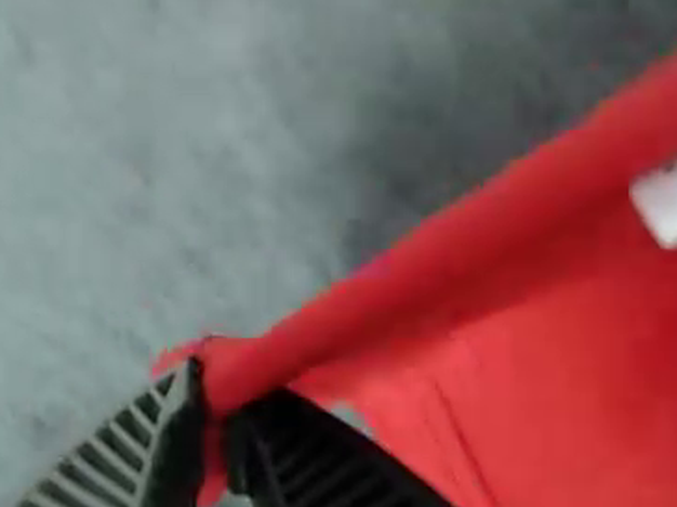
[INFO] farther item, the spot at (222, 290) vs the spot at (557, 359): the spot at (222, 290)
[INFO] depth diff the spot at (194, 21) - the spot at (458, 433): 5.6 cm
[INFO] measured distance the spot at (655, 251) to the spot at (555, 496): 6.3 cm
[INFO] farther-by the spot at (71, 39) vs the spot at (555, 496): 7.6 cm
[INFO] depth to the spot at (655, 251): 20.0 cm
[INFO] distance the spot at (557, 359) to the spot at (194, 21): 15.3 cm
